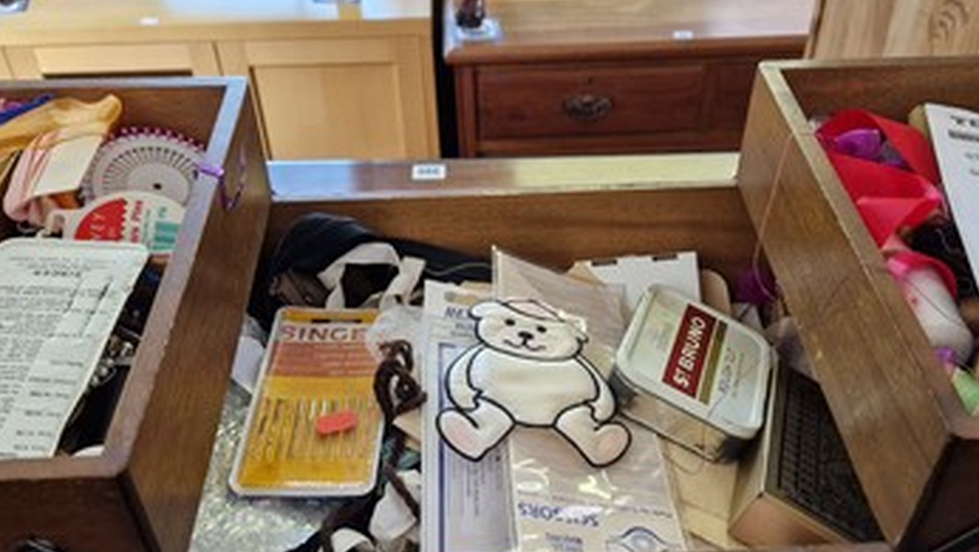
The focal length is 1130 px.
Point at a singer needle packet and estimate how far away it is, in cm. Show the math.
Pixel: (312, 409)
Edge pixels: (295, 496), (332, 312)
Size in pixels = sqrt((332 - 295)^2 + (496 - 312)^2) = 188 px
Real size ≈ 9.2 cm
Distance from the camera = focal length * real size / size in pixels = 1130 * 9.2 / 188 = 55.3 cm
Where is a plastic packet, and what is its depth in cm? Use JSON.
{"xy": [561, 468], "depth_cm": 52.0}
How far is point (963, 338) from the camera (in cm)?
48.4
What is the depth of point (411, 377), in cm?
56.2
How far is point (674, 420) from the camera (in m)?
0.548
